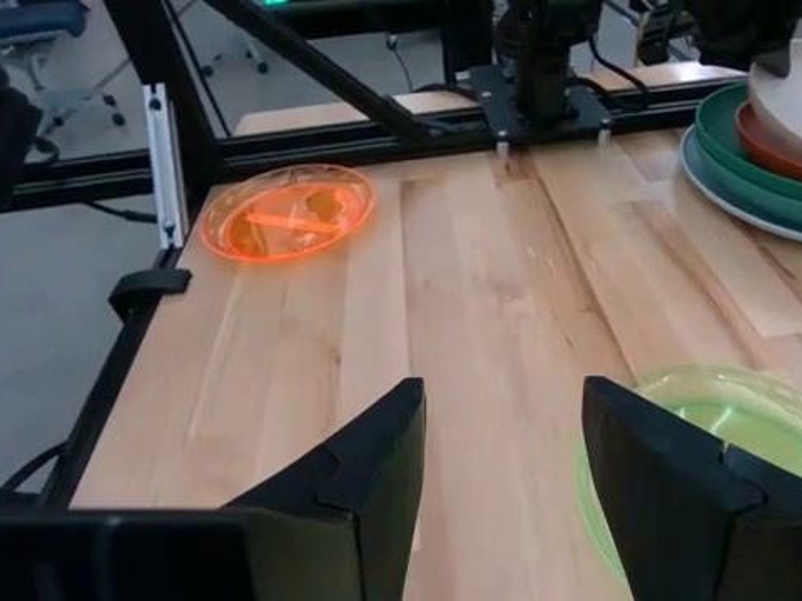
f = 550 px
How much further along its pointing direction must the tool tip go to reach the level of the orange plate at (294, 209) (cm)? 40.1 cm along the approach axis.
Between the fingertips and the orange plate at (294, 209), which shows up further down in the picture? In the picture, the fingertips appear further down.
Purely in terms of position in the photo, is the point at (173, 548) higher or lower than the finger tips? In the photo, the point at (173, 548) appears lower than the finger tips.
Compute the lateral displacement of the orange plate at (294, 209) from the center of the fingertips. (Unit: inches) 6.5 in to the left, roughly.
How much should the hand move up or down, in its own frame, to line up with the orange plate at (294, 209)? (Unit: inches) Move 1.5 in down.
